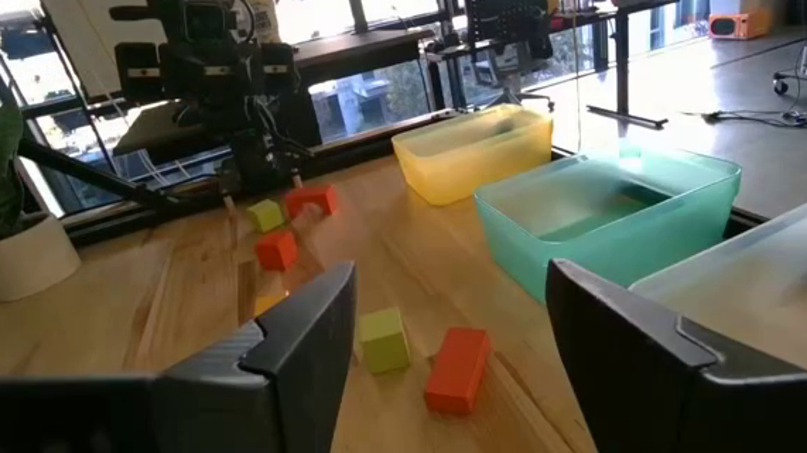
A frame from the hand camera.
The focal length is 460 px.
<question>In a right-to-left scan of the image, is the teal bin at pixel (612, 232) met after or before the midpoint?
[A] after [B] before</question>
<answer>[B] before</answer>
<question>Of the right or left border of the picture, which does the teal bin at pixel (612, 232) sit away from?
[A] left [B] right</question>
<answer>[A] left</answer>
